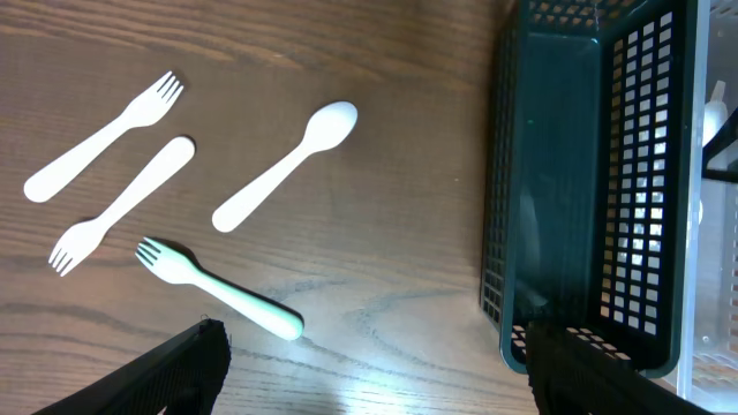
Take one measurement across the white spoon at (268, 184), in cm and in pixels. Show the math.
True size: about 15.9 cm
Opposite edges: (221, 231), (352, 104)
Size in pixels = sqrt((352 - 221)^2 + (231 - 104)^2) = 182 px
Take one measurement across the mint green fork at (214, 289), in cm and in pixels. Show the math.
True size: about 15.8 cm
Opposite edges: (138, 249), (300, 334)
Size in pixels = sqrt((300 - 138)^2 + (334 - 249)^2) = 183 px
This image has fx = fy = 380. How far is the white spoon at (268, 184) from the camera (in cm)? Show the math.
Depth = focal length * true size / size in pixels = 380 * 15.9 / 182 = 33.2 cm
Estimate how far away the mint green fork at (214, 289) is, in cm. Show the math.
Depth = focal length * true size / size in pixels = 380 * 15.8 / 183 = 32.8 cm
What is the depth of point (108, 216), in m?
0.320
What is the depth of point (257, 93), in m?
0.330
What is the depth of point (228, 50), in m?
0.329
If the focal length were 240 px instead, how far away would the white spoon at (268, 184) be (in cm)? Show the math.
Depth = focal length * true size / size in pixels = 240 * 15.9 / 182 = 21.0 cm
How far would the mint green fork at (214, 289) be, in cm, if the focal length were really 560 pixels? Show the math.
Depth = focal length * true size / size in pixels = 560 * 15.8 / 183 = 48.3 cm
